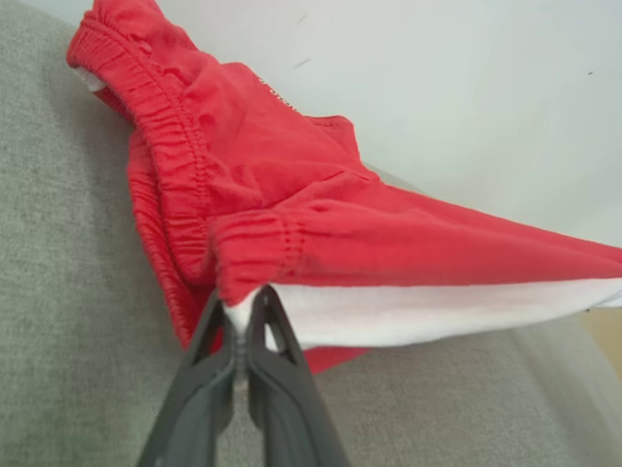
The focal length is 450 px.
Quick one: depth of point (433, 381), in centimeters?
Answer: 25.2 cm
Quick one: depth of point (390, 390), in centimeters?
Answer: 21.6 cm
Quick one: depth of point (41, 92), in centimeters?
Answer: 15.0 cm
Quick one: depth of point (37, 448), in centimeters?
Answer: 8.4 cm
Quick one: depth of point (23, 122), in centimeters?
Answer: 13.4 cm
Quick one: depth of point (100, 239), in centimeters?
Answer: 12.8 cm
